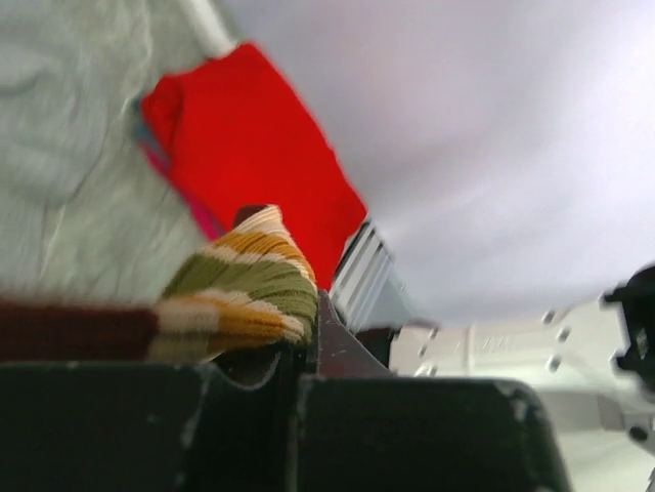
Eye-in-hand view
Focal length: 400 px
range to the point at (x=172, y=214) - 40.5 centimetres.
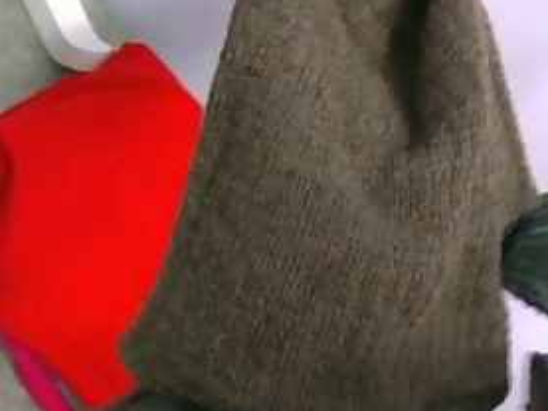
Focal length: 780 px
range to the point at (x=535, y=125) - 55.3 centimetres.
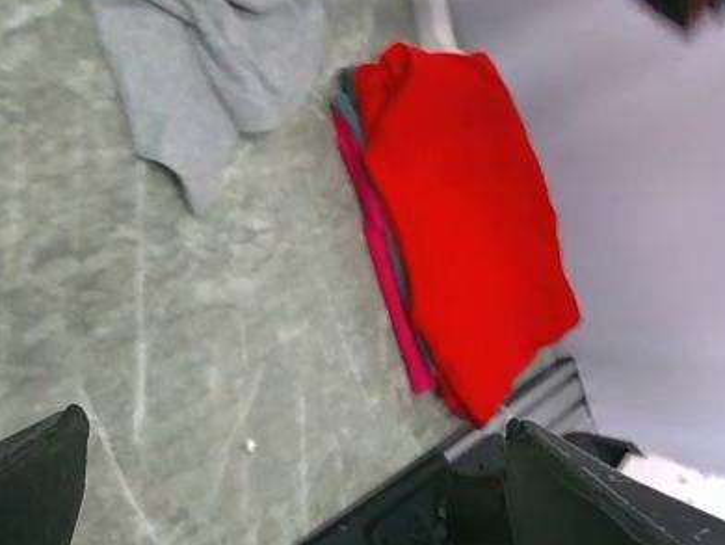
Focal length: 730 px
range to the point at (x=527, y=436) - 13.5 centimetres.
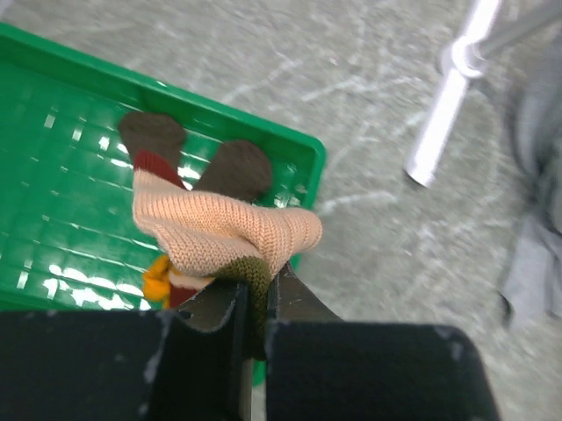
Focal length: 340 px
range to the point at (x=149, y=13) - 37.3 centimetres.
